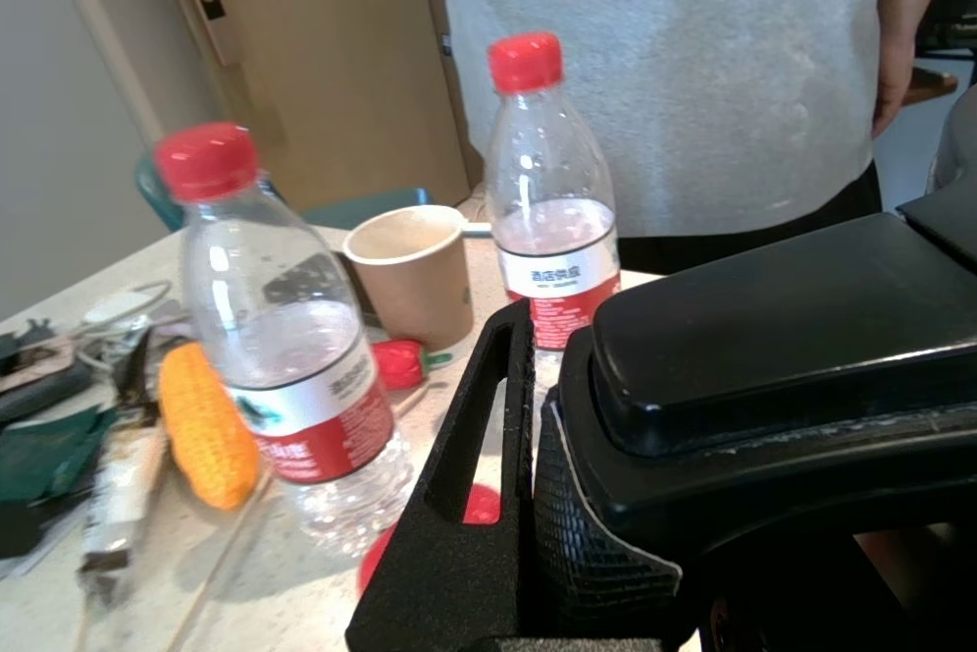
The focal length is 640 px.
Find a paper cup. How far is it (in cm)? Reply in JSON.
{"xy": [411, 270], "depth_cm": 39.6}
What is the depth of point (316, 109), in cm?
225.5
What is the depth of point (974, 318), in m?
0.063
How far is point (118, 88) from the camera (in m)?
1.593
